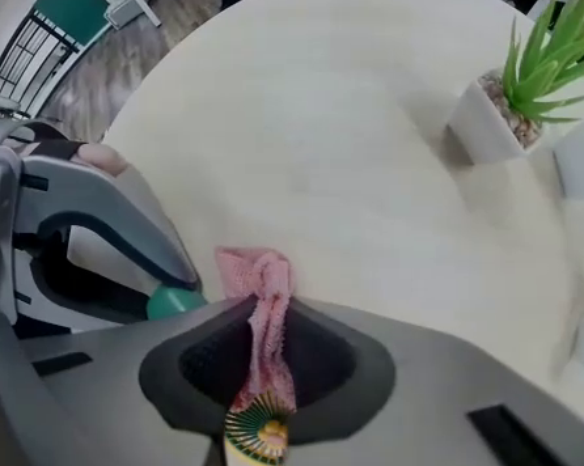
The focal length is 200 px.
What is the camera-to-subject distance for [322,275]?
129mm

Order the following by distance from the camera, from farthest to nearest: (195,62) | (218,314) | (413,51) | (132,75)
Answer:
(132,75) > (195,62) > (413,51) > (218,314)

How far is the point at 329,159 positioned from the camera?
12.9 centimetres

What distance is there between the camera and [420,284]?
0.406 feet

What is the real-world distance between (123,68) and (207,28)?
2.08 m

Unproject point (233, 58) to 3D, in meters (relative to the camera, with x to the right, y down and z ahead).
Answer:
(-0.052, -0.163, 0.136)

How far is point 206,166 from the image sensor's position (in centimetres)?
13.8

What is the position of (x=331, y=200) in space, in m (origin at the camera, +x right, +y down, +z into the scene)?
(0.026, -0.021, 0.129)

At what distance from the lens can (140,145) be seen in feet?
0.48

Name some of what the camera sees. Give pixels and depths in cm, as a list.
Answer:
- pink cloth (265,305): 10.3 cm

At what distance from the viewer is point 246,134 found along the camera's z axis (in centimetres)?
13.5

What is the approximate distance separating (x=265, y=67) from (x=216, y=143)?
0.08 meters

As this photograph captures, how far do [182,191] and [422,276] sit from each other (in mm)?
185

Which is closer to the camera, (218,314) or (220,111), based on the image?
(218,314)

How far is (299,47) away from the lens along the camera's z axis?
0.13 m

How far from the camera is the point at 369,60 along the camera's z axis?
12.5 cm

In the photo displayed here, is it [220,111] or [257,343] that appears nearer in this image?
[257,343]

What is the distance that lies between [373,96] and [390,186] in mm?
72
